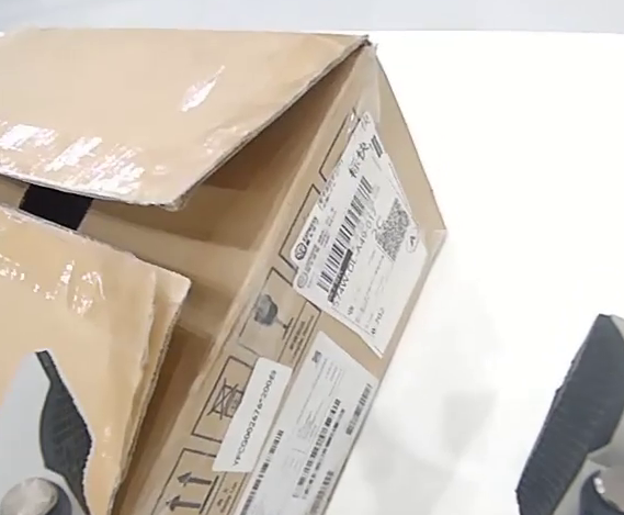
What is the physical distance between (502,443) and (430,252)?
0.402 ft

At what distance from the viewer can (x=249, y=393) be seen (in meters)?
0.224

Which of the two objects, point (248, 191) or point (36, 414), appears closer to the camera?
point (36, 414)

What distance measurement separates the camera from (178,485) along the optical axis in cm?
20.3

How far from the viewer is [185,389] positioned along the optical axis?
0.641ft

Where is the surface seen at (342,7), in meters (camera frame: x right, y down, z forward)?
(0.073, -0.643, 1.418)

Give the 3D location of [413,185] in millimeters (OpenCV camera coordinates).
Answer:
(54, -37, 292)

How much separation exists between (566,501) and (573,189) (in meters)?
0.290

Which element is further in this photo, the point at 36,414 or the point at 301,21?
the point at 301,21

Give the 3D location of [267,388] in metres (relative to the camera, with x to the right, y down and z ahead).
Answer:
(-0.021, 0.060, 0.234)

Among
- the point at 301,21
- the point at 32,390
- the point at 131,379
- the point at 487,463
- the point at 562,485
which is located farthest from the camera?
the point at 301,21

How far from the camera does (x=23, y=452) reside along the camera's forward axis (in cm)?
8.9

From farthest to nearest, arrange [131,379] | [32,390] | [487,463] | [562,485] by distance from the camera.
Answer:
[487,463]
[131,379]
[32,390]
[562,485]

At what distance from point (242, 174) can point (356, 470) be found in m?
0.190

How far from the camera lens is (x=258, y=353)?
0.222m

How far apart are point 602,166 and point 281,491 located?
26.9cm

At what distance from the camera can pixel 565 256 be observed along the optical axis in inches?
12.19

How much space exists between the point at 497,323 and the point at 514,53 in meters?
0.205

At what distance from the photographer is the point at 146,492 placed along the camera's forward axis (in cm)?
19.0

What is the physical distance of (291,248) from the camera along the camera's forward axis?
0.226 m

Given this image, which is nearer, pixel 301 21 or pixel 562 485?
pixel 562 485

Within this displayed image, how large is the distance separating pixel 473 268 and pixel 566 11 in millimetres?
1021

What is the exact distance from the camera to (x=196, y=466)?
208 mm
